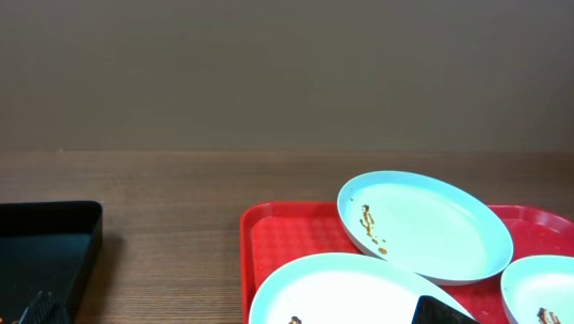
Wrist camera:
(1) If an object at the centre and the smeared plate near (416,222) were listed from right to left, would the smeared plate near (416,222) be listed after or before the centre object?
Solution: before
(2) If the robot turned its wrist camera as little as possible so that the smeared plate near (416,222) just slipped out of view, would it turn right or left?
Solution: left
